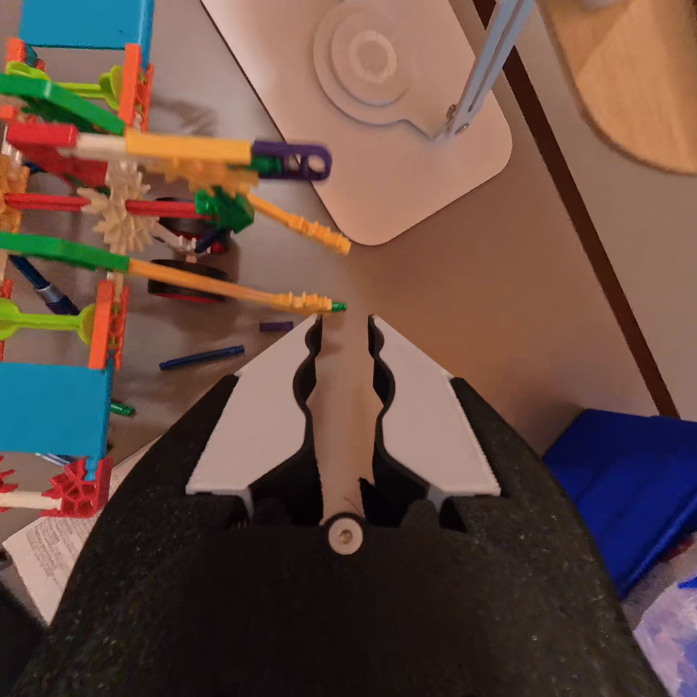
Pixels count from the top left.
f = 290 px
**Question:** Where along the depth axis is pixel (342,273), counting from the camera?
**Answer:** 0.224 meters

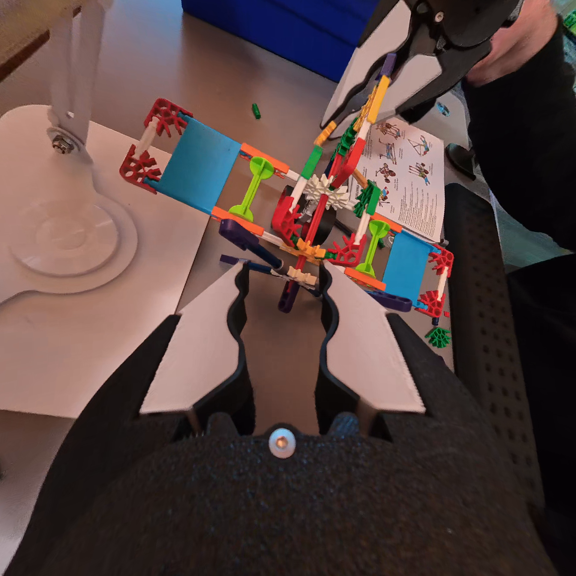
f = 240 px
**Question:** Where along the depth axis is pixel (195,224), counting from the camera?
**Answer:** 0.222 meters

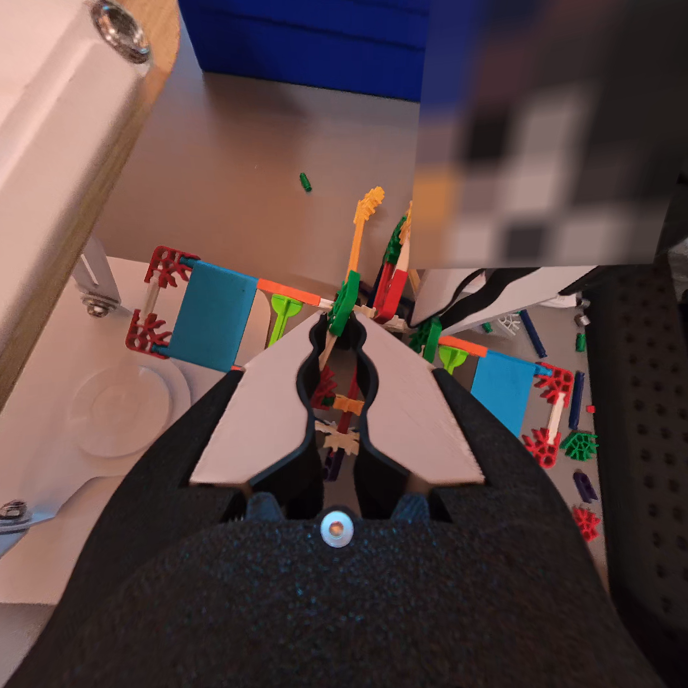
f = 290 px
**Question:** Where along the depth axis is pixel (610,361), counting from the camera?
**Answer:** 0.272 meters

